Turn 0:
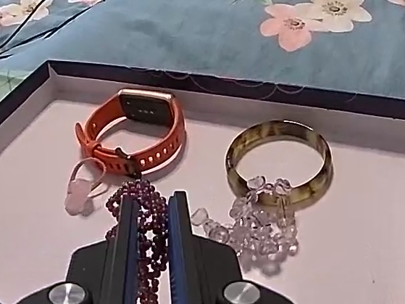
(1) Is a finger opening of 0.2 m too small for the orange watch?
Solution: No
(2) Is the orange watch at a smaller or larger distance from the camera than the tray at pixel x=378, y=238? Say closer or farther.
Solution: Farther
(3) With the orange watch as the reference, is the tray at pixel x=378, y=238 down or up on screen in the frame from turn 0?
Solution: Down
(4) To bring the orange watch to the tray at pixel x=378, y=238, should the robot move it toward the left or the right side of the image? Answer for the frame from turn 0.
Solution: Right
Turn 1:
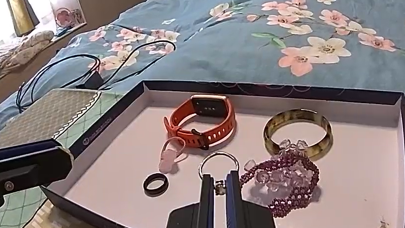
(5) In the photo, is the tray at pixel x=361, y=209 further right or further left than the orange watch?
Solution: Right
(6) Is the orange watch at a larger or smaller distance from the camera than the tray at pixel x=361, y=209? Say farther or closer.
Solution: Farther
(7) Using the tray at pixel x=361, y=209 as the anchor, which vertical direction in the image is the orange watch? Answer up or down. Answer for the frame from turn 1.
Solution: Up
